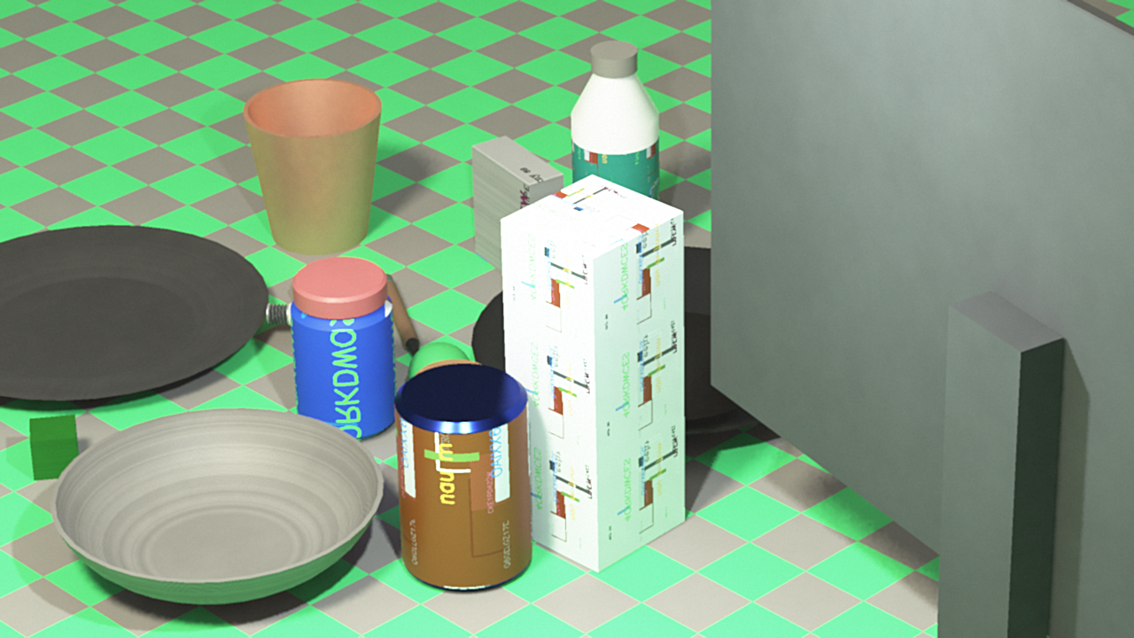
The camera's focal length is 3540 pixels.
1. From this vantage point, how far off is the block located at column 52, row 445 in m? Reply in plain English.
The block located at column 52, row 445 has a depth from the camera of 2.09 metres.
2. Guess how far the jar located at column 344, row 345 is from the lens. (in m) Reply in plain English.
The depth of the jar located at column 344, row 345 is 2.09 metres.
3. Is the can located at column 463, row 477 or the pen located at column 402, row 319 the nearer one? Reply in plain English.
In the comparison between the can located at column 463, row 477 and the pen located at column 402, row 319, the closer to the camera is the can.
4. Which is nearer in depth, the spot at column 964, row 532 or the spot at column 105, row 387? Reply in plain English.
The nearer to the camera, of the spot at column 964, row 532 and the spot at column 105, row 387, is the spot at column 964, row 532.
5. What is the distance between the block located at column 52, row 445 and the jar located at column 344, row 345, measured point to point in m? Reply in plain English.
Measured in 3D, the distance from the block located at column 52, row 445 to the jar located at column 344, row 345 is 0.18 metres.
